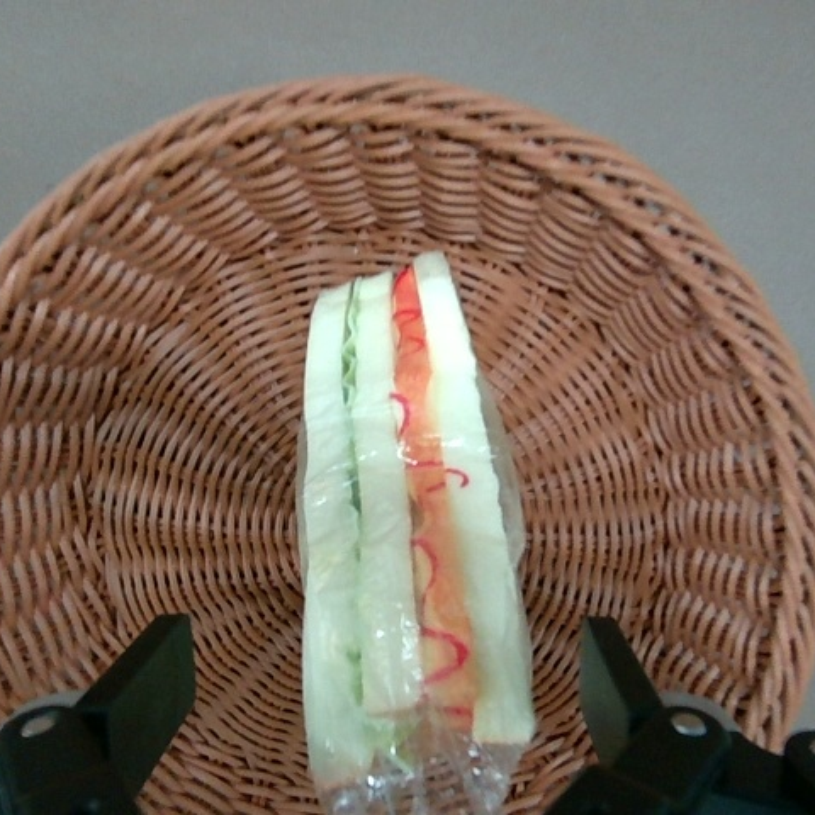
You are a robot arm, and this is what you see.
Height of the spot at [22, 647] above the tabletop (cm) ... 3.8
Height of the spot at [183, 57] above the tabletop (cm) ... 0.0
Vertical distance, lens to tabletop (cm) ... 25.7
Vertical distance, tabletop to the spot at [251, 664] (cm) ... 1.6
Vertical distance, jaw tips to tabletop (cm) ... 10.0
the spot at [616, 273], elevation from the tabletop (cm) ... 3.8
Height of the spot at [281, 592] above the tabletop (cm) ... 1.6
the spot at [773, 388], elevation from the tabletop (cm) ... 6.0
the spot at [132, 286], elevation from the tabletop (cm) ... 2.9
